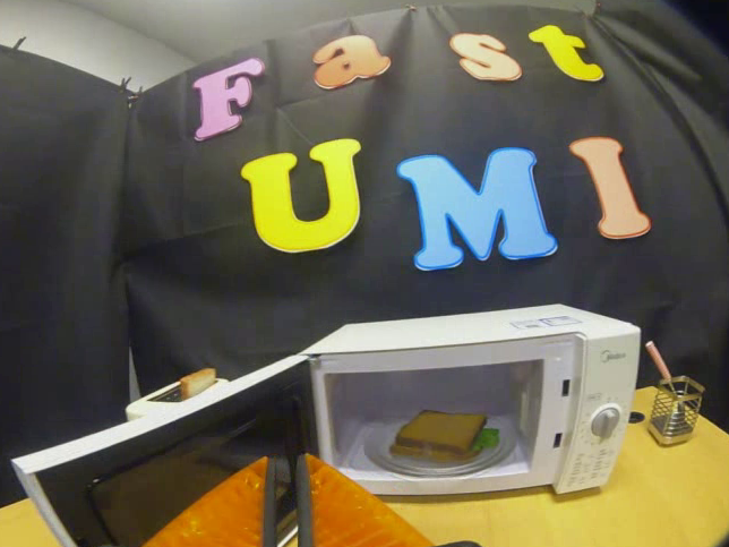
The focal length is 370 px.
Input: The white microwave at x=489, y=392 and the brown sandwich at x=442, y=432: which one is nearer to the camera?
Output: The brown sandwich, by the look of it.
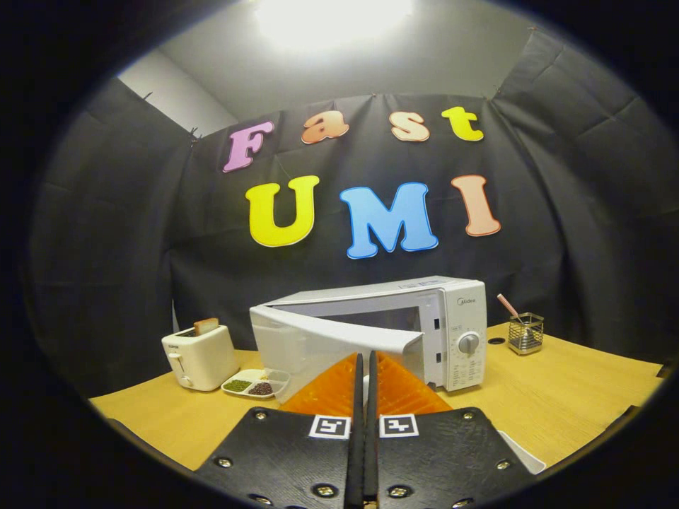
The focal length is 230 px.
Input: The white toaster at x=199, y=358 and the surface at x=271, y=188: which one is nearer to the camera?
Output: The white toaster at x=199, y=358, by the look of it.
